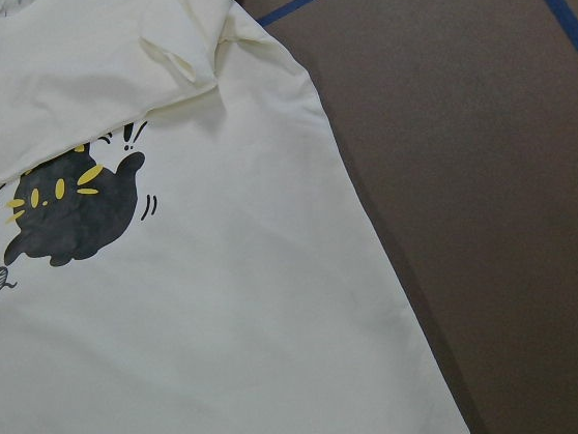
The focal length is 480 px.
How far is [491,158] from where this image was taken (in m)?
0.30

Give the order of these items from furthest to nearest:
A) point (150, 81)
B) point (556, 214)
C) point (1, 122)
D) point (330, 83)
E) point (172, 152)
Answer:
point (1, 122)
point (150, 81)
point (172, 152)
point (330, 83)
point (556, 214)

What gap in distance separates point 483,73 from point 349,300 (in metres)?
0.17

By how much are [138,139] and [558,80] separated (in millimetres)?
315

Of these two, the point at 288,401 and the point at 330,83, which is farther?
the point at 330,83

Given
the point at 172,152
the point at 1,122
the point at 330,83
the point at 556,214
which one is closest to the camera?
the point at 556,214

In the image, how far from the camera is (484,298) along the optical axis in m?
0.28

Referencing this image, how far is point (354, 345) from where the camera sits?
295 millimetres

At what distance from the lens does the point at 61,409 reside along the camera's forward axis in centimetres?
35.7

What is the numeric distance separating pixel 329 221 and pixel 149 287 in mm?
146

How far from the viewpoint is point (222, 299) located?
0.34 m

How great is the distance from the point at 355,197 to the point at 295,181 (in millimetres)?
46

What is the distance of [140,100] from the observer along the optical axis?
41.3 centimetres

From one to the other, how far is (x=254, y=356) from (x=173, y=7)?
32.0 centimetres

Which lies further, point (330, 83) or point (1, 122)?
point (1, 122)

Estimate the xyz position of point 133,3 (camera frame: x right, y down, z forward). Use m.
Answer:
(-0.152, -0.208, 0.464)

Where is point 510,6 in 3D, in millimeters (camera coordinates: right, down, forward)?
(148, -141, 322)

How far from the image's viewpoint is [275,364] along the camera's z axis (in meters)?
0.31

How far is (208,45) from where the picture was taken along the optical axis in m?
0.39

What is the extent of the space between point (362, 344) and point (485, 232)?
0.10 metres

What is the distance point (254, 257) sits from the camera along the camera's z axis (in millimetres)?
336

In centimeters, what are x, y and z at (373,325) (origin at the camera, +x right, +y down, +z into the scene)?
(5.2, 6.7, 29.4)
